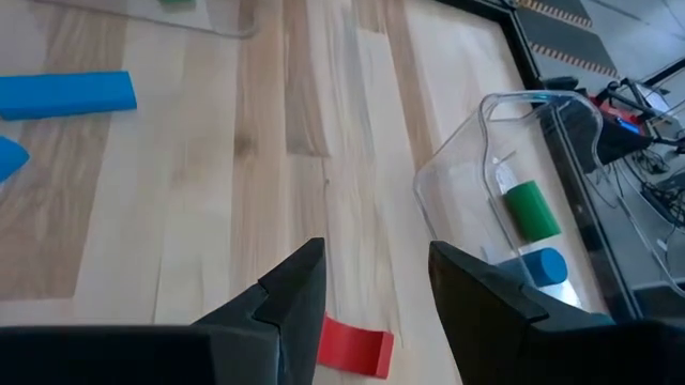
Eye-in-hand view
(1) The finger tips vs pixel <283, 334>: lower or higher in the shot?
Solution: Higher
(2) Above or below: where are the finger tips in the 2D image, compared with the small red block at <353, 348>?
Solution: Above
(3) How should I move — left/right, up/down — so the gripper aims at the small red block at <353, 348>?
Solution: Left 0.8 cm, down 13.0 cm
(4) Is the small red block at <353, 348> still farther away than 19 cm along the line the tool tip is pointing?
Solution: No
